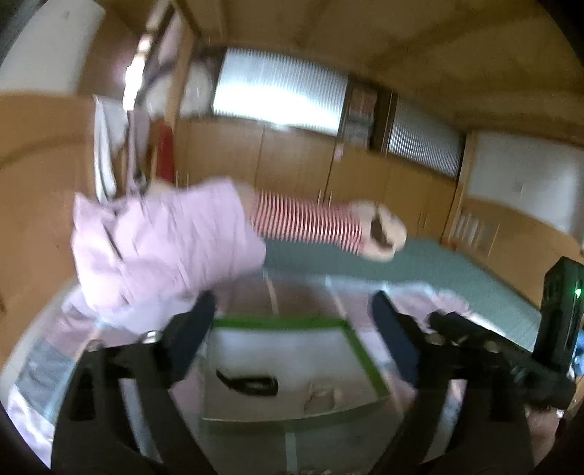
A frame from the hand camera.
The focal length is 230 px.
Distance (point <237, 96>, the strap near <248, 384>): 1221 millimetres
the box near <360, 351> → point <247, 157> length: 991 millimetres
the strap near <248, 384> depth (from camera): 298 millimetres
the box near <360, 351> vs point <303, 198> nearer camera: the box near <360, 351>
